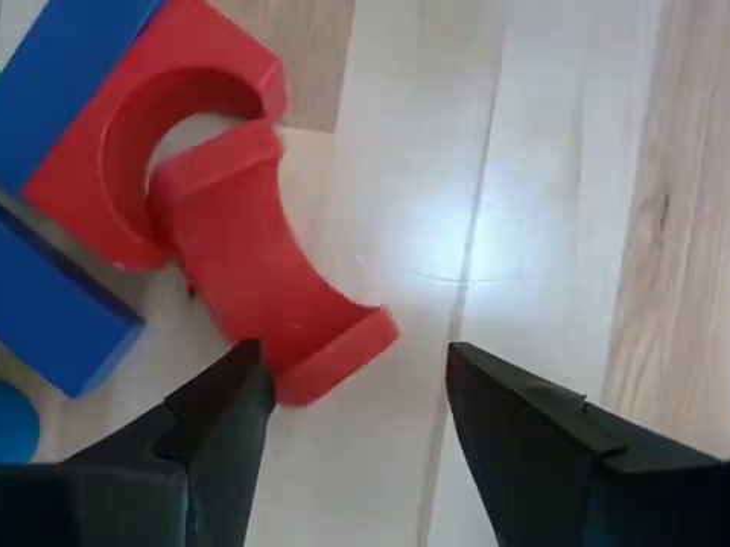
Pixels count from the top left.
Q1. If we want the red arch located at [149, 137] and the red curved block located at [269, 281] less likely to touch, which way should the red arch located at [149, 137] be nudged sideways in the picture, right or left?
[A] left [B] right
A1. [A]

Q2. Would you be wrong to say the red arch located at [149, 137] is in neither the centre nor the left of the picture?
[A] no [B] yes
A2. [B]

